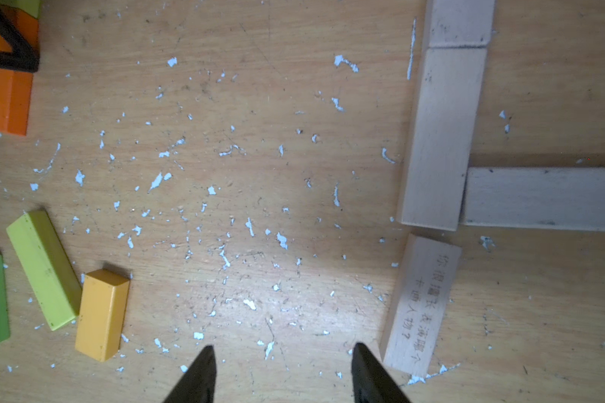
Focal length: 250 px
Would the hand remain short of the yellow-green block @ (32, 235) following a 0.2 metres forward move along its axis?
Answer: nope
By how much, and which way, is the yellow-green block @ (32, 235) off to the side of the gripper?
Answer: left by 0.197 metres
